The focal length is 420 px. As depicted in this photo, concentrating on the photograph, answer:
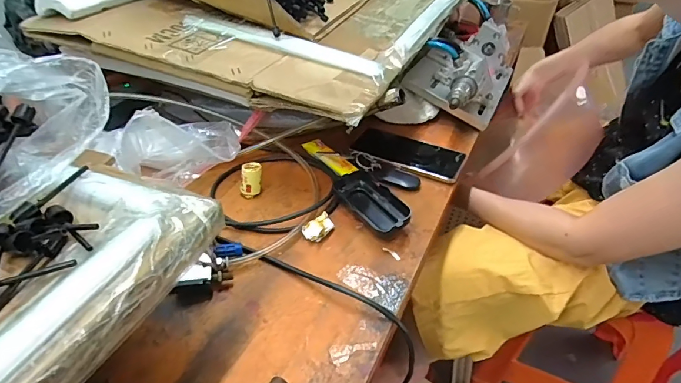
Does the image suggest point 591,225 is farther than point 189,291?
Yes

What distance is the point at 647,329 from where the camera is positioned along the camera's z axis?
0.751m

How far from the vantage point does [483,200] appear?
650mm

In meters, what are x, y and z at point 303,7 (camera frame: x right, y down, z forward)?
(-0.057, -0.278, 0.631)

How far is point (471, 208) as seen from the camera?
2.230 feet

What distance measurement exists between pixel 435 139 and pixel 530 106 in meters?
0.428

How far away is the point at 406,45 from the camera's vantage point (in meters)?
0.609

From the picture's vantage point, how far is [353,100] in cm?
50.4

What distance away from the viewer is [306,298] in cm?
42.3

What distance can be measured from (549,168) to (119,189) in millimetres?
860

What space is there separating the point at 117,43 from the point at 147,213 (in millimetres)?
414

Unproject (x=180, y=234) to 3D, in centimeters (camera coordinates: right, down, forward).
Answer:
(-11.5, 3.1, 29.9)

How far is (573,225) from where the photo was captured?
0.546m

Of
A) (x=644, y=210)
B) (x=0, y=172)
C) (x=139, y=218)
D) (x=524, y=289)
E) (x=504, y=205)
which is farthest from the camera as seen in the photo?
(x=504, y=205)

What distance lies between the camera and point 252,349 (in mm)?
379

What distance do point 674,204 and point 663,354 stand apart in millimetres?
453

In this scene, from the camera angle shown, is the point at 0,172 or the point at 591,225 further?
the point at 591,225

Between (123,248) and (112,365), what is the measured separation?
154 mm

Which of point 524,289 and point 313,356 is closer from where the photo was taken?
point 313,356

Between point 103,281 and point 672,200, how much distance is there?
56.5 centimetres

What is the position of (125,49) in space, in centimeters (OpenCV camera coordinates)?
(-30.3, -20.0, 58.7)

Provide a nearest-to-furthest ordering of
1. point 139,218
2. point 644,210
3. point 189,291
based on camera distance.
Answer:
point 139,218 → point 189,291 → point 644,210

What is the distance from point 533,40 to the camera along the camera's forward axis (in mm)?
1898
